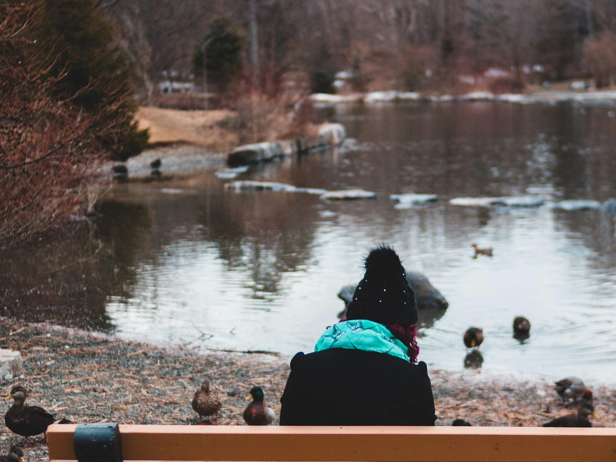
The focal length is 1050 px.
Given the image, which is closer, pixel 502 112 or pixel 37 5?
pixel 37 5

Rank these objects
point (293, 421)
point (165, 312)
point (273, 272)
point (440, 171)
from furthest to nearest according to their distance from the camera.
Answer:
point (440, 171) > point (273, 272) > point (165, 312) > point (293, 421)

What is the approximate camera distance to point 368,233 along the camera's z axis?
18952mm

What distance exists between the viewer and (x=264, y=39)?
73252mm

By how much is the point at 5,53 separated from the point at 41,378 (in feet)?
13.8

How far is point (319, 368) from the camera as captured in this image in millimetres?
3317

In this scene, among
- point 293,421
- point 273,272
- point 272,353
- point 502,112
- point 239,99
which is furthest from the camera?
point 502,112

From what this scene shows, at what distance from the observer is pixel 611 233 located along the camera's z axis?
60.8ft

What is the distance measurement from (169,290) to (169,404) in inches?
257

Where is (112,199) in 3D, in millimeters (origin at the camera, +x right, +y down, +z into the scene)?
(-4444, -717, 24557)

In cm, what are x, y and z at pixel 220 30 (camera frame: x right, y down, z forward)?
(-358, -831, 4451)

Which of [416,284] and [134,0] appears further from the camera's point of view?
[134,0]

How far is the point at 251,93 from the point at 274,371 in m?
27.4

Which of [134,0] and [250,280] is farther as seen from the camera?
[134,0]

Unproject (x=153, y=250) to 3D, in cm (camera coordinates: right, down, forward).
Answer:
(-251, 32, 1747)

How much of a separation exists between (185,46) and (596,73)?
3747cm

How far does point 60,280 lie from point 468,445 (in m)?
12.4

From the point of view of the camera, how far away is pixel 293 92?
3903 centimetres

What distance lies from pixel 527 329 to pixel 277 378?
365 centimetres

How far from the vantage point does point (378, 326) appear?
3.43 metres

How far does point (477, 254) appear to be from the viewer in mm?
16698

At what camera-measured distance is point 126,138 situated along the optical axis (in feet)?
86.7

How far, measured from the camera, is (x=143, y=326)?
1193cm
